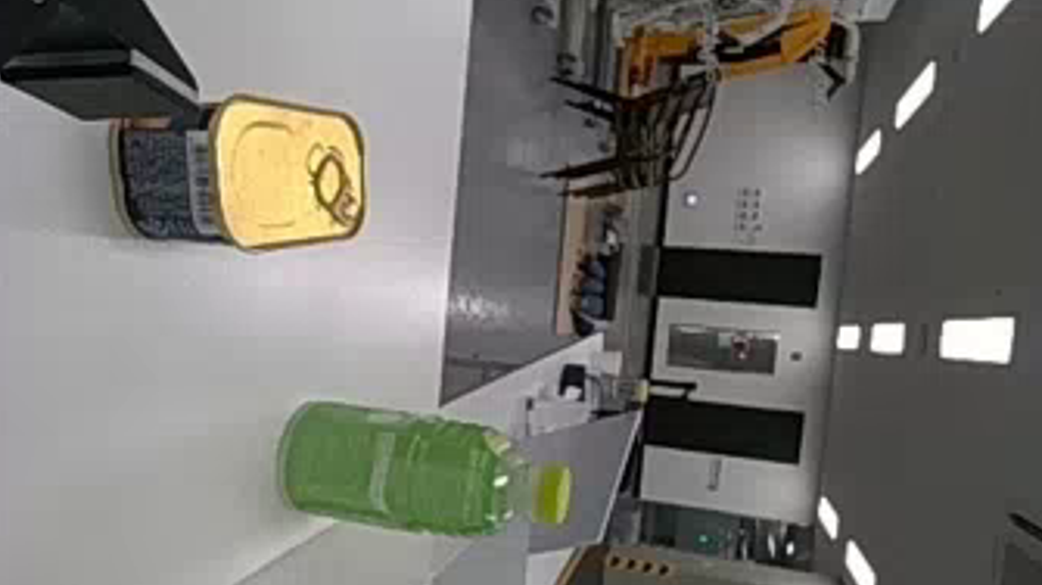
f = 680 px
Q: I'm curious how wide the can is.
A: I'd estimate 5.2 cm.
